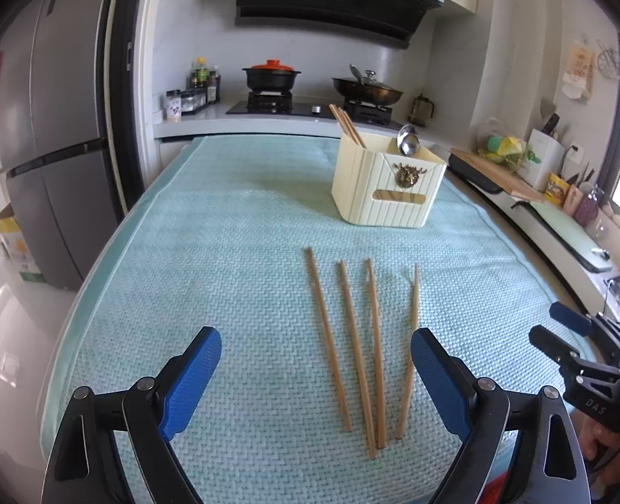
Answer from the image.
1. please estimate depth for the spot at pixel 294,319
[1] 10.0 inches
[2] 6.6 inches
[1]
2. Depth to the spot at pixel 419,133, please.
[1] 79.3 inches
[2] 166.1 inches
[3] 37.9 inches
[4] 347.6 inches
[3]
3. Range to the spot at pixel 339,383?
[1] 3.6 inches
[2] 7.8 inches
[2]
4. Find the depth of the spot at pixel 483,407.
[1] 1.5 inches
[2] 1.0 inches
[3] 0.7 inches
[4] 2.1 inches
[4]
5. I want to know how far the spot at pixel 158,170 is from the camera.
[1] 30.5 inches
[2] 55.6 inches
[1]
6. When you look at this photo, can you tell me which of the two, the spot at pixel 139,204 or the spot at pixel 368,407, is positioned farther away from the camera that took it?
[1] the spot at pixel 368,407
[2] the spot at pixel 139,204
[2]
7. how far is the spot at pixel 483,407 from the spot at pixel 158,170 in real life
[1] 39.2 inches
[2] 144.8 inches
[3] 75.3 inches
[1]
